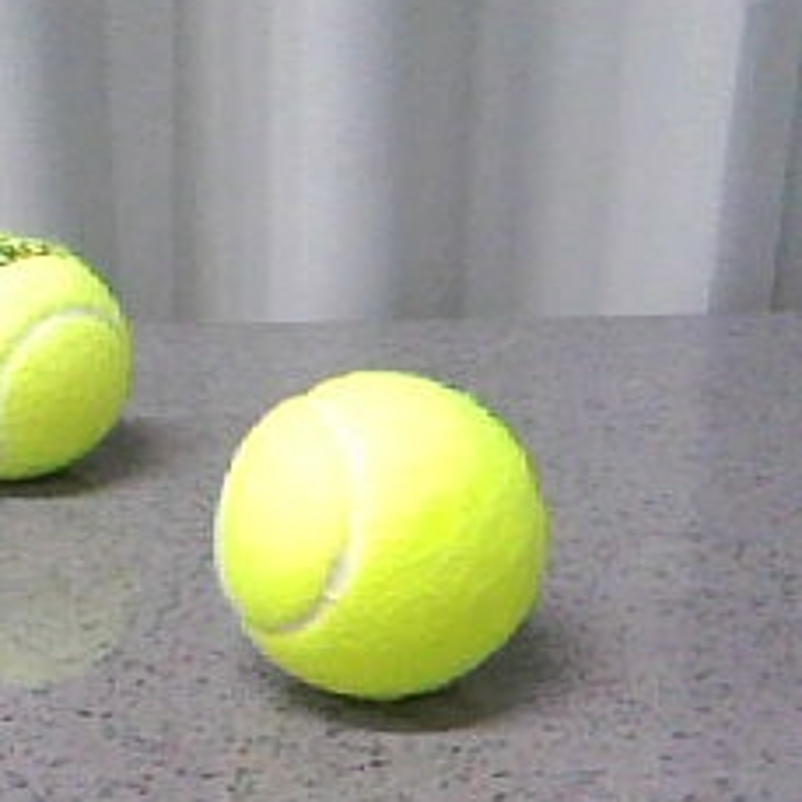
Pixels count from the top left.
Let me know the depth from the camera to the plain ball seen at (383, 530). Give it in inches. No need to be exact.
The distance from the camera to the plain ball seen at (383, 530) is 13in.
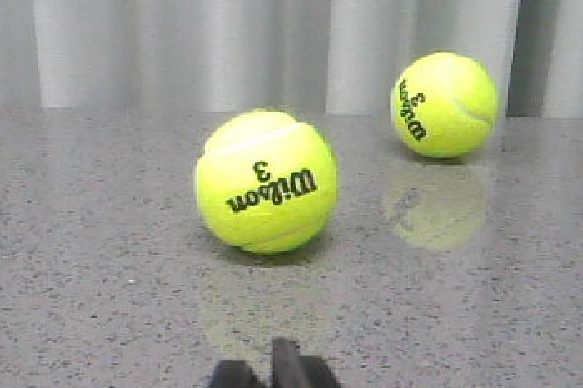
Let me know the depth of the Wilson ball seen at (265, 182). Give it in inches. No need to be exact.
The distance from the camera to the Wilson ball seen at (265, 182) is 15in.
